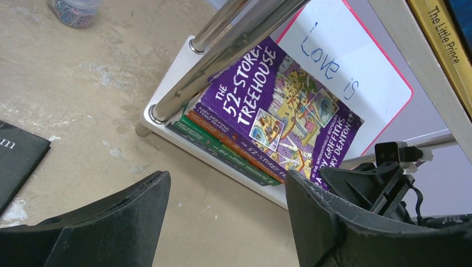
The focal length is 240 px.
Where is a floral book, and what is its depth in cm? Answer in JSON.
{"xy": [266, 108], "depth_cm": 29.0}
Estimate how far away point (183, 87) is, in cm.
26.5
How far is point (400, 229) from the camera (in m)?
0.061
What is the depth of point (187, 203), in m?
0.385
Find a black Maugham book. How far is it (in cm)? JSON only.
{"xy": [23, 147], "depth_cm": 26.1}
